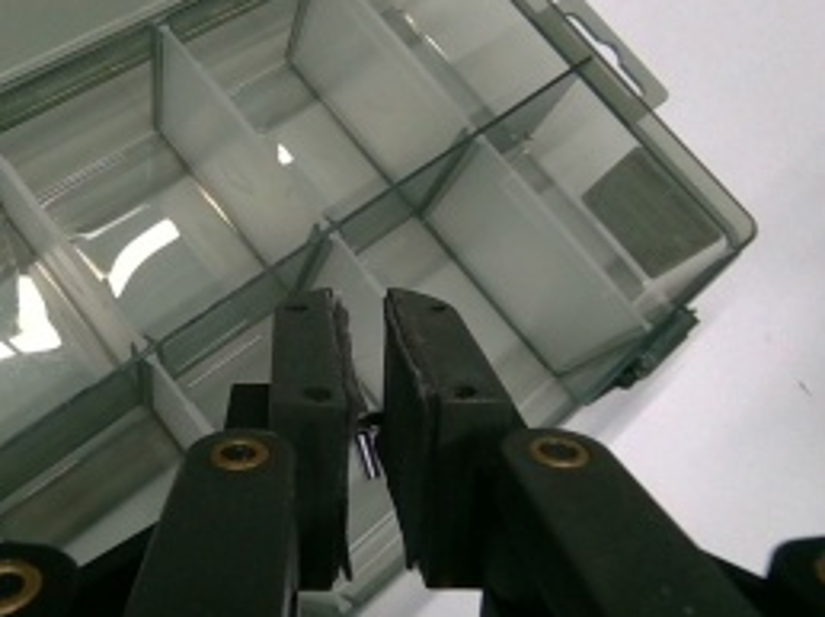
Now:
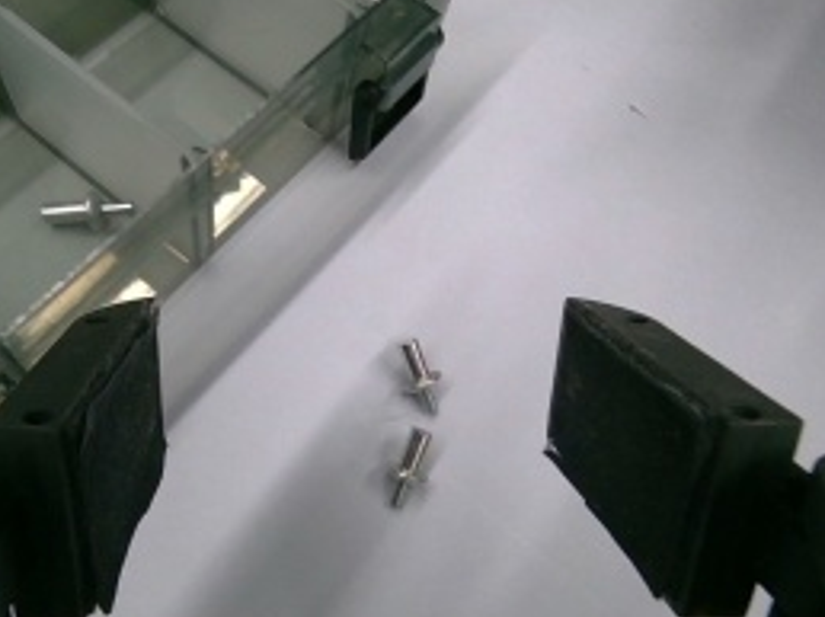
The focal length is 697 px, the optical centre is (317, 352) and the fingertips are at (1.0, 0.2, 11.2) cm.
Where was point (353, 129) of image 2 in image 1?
[596, 394]
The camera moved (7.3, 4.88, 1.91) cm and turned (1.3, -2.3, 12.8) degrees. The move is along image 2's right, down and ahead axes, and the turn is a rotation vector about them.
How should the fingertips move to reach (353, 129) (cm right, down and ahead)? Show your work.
Same point in image 1: (596, 394)
Lens distortion: small
Without the rotation = (596, 394) rotated by (-1.3, 2.3, -12.8) degrees = (633, 343)
Shift in x = 633 - 353 = 280 px
Pixels from centre = 633 - 317 = 316 px
Depth = (focal length × move right - pixels from centre × move ahead) / shift = (697 × 7.3 - 316 × 1.91) / 280 = (5088.1 - 603.56) / 280 = 4484.54 / 280 = 16.0 cm
Right of the camera = (x - centre x) × depth / focal length = (353 - 317) × 16.0 / 697 = 0.8 cm
Down from the camera = (y - centre y) × depth / focal length = (129 - 352) × 16.0 / 697 = -5.1 cm
Offset = (right, down, depth) - fingertips = (0.8, -5.1, 16.0) - (1.0, 0.2, 11.2) = (-0.2, -5.3, 4.8) cm
If I closed now, would that point be between the fingertips? no
